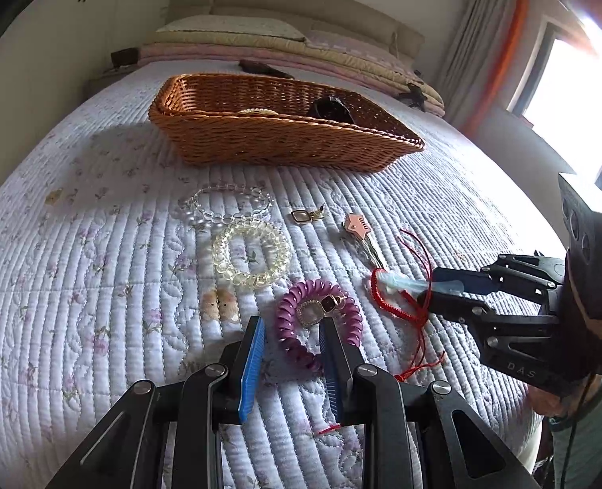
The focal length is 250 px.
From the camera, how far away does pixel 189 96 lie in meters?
0.26

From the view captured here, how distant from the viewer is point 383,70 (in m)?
1.05

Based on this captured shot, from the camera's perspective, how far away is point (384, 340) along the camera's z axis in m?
0.14

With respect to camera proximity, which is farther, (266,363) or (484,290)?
(484,290)

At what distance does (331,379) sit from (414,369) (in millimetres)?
84

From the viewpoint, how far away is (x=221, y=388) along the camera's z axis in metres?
0.07

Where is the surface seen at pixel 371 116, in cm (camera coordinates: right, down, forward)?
(10.4, -18.8, 31.7)

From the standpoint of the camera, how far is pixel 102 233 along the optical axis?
136 mm

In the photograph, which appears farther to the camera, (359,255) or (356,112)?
(356,112)

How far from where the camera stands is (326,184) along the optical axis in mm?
238

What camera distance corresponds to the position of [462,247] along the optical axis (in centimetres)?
24.1

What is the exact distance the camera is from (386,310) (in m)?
0.16

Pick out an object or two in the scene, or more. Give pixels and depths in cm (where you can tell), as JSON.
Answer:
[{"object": "wicker basket", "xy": [283, 140], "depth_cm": 20.2}, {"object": "quilted bedspread", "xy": [80, 285]}, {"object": "purple coil hair tie", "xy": [317, 325]}]

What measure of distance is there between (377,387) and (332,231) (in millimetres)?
142

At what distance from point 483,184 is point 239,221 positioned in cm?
62.0

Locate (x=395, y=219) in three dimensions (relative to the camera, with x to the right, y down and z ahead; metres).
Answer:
(0.095, -0.026, 0.235)

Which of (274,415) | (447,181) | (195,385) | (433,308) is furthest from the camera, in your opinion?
(447,181)

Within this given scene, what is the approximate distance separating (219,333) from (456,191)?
1.367 feet
